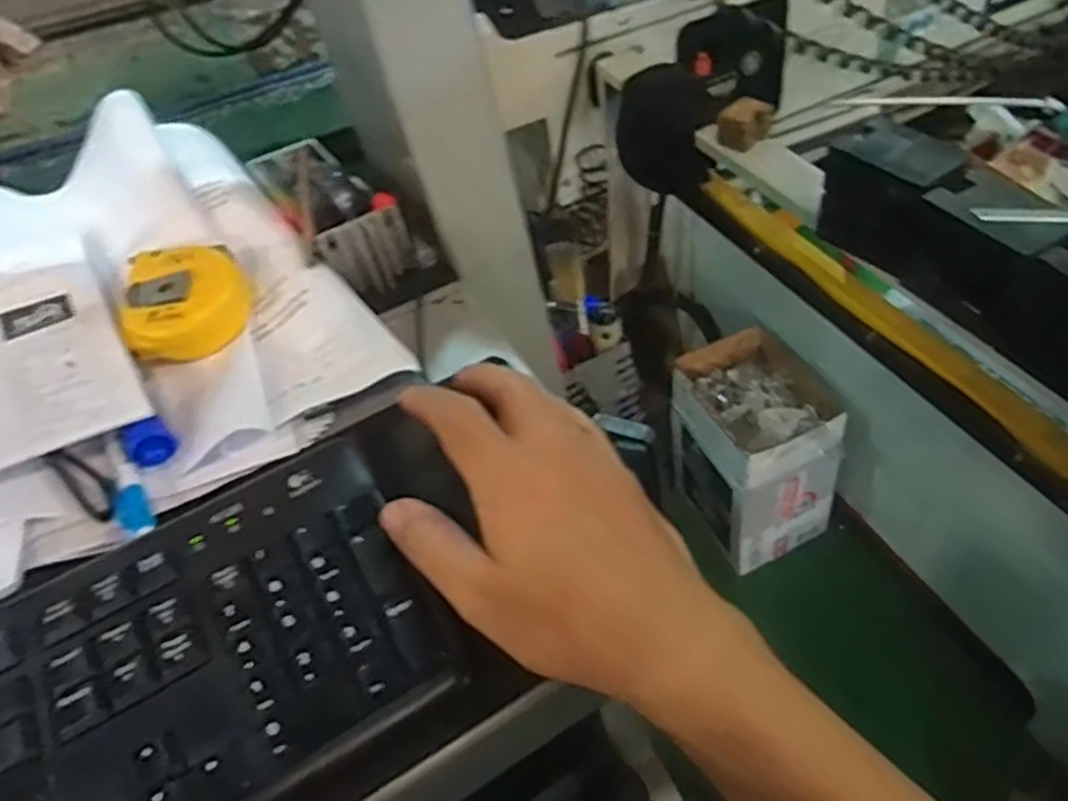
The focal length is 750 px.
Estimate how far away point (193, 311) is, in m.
0.420
